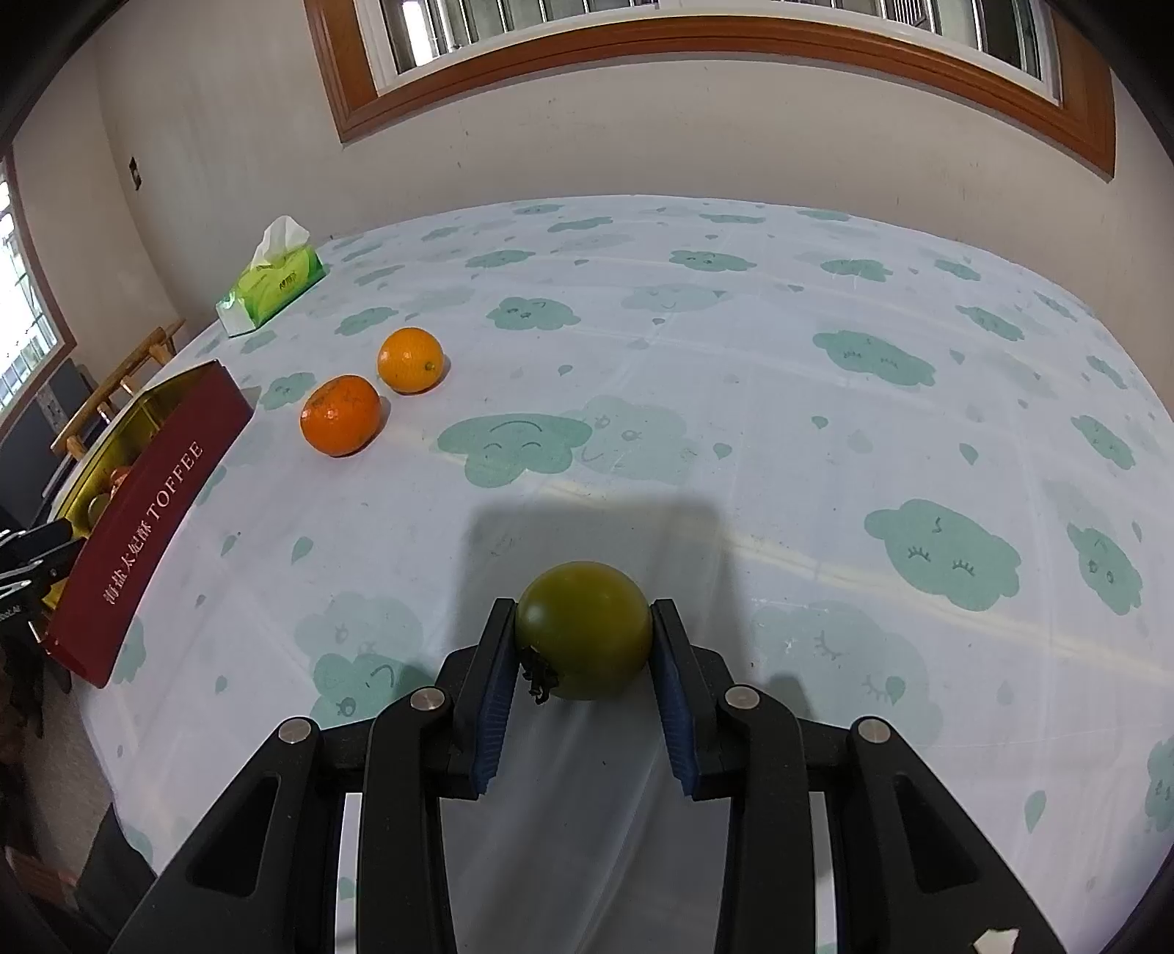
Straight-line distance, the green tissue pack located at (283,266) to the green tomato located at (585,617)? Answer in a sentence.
The direct distance between the green tissue pack located at (283,266) and the green tomato located at (585,617) works out to 23.2 in.
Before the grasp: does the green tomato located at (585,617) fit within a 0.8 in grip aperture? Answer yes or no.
no
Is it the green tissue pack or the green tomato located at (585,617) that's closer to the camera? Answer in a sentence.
Of the green tissue pack and the green tomato located at (585,617), the shallower in depth is the green tomato.
